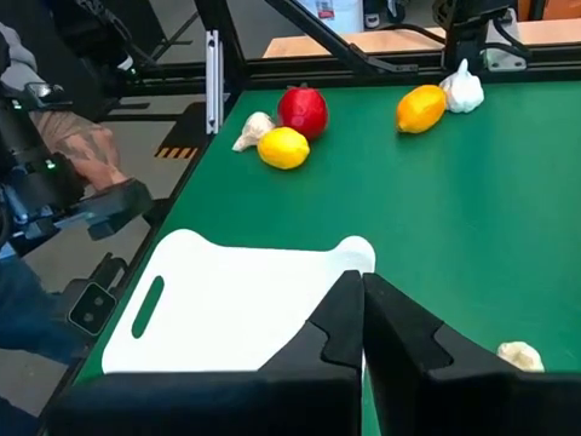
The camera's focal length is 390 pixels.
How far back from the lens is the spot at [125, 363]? Around 31.2 cm.
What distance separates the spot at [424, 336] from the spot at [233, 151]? Around 52.7 cm.
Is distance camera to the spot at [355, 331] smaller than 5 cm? No.
